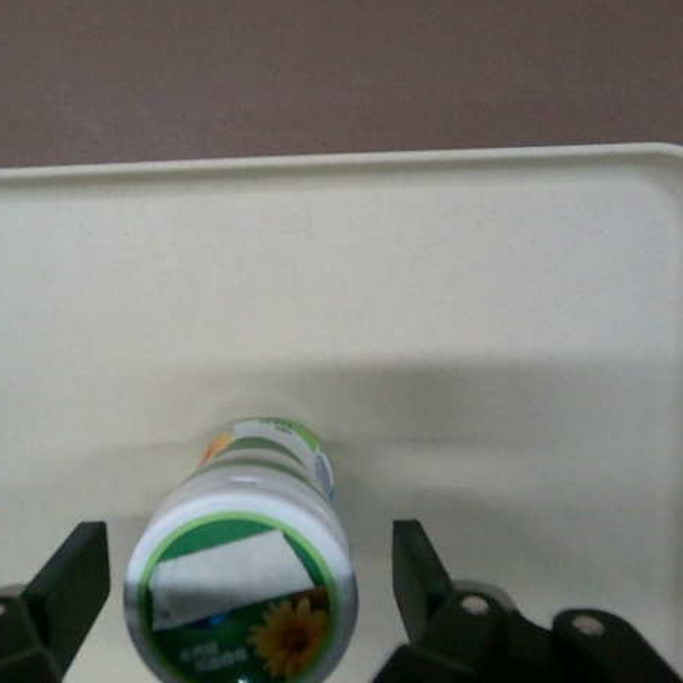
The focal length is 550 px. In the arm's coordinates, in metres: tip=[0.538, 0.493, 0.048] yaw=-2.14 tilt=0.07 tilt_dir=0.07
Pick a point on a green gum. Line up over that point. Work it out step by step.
Green gum: at (248, 567)
Spot straight below the gripper: (252, 530)
Gap right in the image ≈ 0.003 m
Gap up in the image ≈ 0.005 m (as if seen from straight overhead; perspective puts the point's pixel below the landing spot)
Image right, in the arm's axes = (cos(yaw), sin(yaw)) = (cos(-2.14), sin(-2.14)) = (-0.539, -0.842)
Image up, in the arm's axes = (-sin(yaw), cos(yaw)) = (0.842, -0.539)
Move = gap right × image right + gap up × image up = 0.003 × (-0.539, -0.842) + 0.005 × (0.842, -0.539) = (0.003, -0.005) m
Goal = tip + move = (0.538, 0.493) + (0.003, -0.005) = (0.541, 0.488) m
Distance to move = √(0.003² + (-0.005)²) = 0.006 m
Lined up already (within 0.02 m)? 0.006 < 0.02, so yes
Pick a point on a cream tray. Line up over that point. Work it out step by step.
Cream tray: at (464, 286)
Spot straight below the gripper: (252, 530)
Gap right in the image ≈ 0.074 m
Gap up in the image ≈ 0.069 m
Image right, in the arm's axes = (cos(yaw), sin(yaw)) = (cos(-2.14), sin(-2.14)) = (-0.539, -0.842)
Image up, in the arm's axes = (-sin(yaw), cos(yaw)) = (0.842, -0.539)
Move = gap right × image right + gap up × image up = 0.074 × (-0.539, -0.842) + 0.069 × (0.842, -0.539) = (0.018, -0.099) m
Goal = tip + move = (0.538, 0.493) + (0.018, -0.099) = (0.556, 0.394) m
Distance to move = √(0.018² + (-0.099)²) = 0.101 m
Lined up already (within 0.02 m)? 0.101 ≥ 0.02, so no
